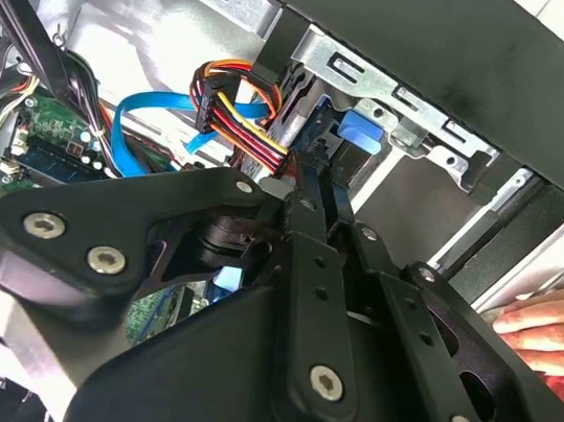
### depth of point (60, 196)
Use meters.
0.079

### If I drew a straight line from point (29, 244) to point (557, 239), how long would it be? Use meters.
0.431

### What depth does the camera see point (29, 244) at? Use meters.
0.067

### If I'm looking through this camera, how far away is point (25, 414)? Use meters.
0.337

### how far away is point (557, 239) from the camera in this shot
Use meters.
0.379

### How far is point (289, 346) to point (60, 196)? Use meters.
0.051

### the camera and point (323, 28) more than 0.06 metres apart? Yes or no?
Yes.

